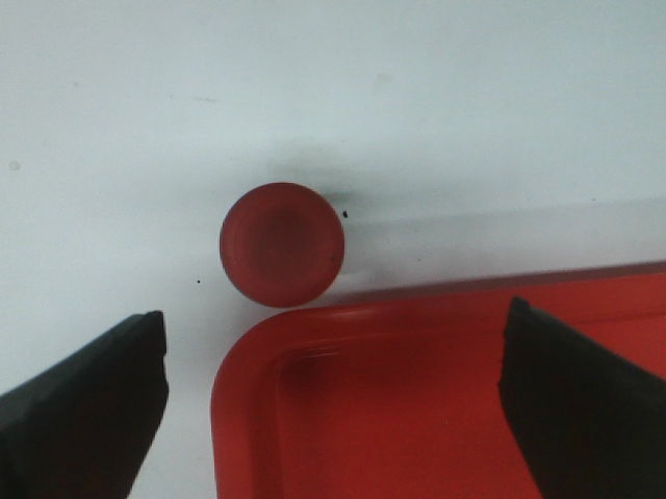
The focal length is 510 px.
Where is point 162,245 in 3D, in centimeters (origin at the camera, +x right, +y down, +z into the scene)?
(-7.5, 0.9, 22.4)

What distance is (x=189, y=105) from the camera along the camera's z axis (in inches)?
8.96

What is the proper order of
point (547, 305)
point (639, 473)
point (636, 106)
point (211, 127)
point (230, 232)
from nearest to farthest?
point (639, 473) → point (230, 232) → point (547, 305) → point (211, 127) → point (636, 106)

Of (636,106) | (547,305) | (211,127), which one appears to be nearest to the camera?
(547,305)

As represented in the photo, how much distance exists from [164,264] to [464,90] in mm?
158

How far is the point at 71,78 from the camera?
223mm

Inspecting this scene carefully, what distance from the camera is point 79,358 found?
8.3 cm

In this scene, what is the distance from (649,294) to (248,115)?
0.187 metres

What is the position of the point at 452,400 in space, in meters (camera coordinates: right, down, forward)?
(0.054, 0.080, 0.234)

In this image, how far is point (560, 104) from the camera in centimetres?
24.5

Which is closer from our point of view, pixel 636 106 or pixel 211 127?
pixel 211 127

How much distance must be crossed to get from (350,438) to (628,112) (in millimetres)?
202

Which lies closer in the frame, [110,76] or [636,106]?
[110,76]

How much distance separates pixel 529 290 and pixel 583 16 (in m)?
0.140

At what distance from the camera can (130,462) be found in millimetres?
92

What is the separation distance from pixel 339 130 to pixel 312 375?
4.38 inches

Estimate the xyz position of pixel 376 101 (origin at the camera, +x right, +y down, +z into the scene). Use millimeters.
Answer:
(20, -58, 236)

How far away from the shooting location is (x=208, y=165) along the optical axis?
0.747 feet

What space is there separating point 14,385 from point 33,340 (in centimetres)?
2.0

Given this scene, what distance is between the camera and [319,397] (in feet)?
0.747

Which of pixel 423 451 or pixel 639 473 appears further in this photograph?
pixel 423 451

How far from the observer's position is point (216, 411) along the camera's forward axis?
195mm

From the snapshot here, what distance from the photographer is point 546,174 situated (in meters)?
0.242
